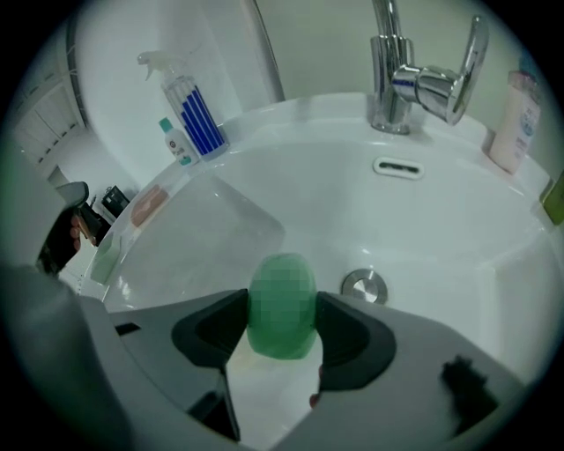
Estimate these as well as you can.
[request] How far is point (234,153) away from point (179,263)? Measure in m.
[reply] About 0.209 m.
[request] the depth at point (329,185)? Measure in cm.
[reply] About 15.2 cm.
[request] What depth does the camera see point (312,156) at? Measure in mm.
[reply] About 138 mm.
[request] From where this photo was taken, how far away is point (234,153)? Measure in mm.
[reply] About 181 mm.
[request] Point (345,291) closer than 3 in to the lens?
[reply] Nope.
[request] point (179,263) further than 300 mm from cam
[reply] Nope.
